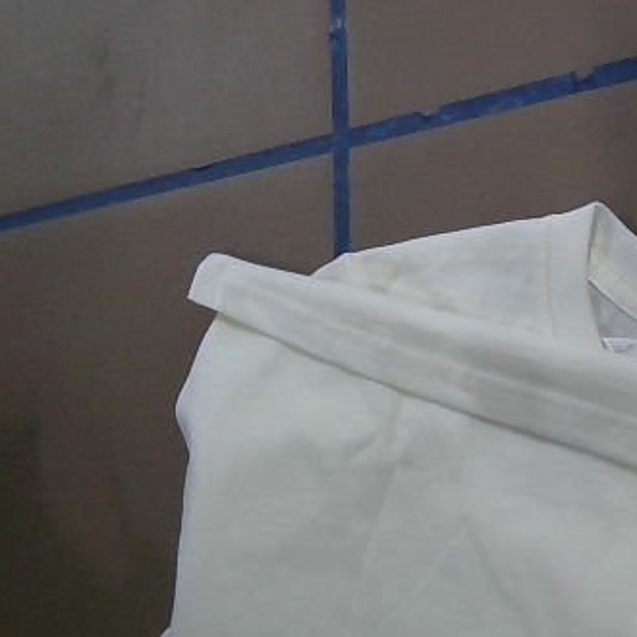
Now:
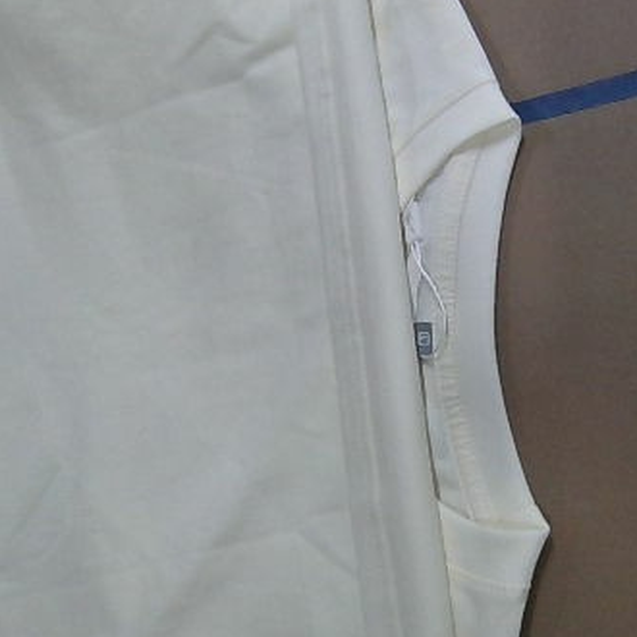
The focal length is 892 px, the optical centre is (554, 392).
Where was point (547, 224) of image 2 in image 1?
out of view
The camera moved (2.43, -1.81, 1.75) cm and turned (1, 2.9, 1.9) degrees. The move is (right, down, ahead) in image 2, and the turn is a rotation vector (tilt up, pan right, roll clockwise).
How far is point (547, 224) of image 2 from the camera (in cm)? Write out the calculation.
In image 1: out of view, so can't triangulate
Depth by eye ~ 35.2 cm
